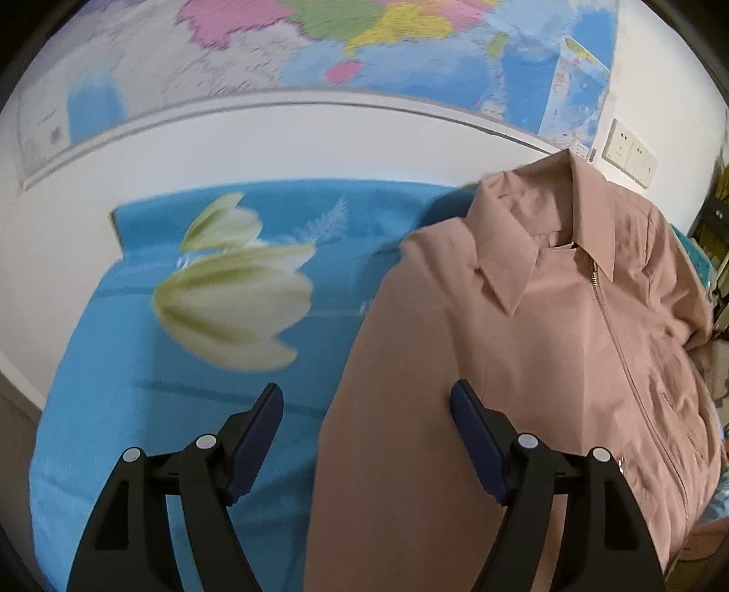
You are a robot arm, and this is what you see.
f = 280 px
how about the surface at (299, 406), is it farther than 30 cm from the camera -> nope
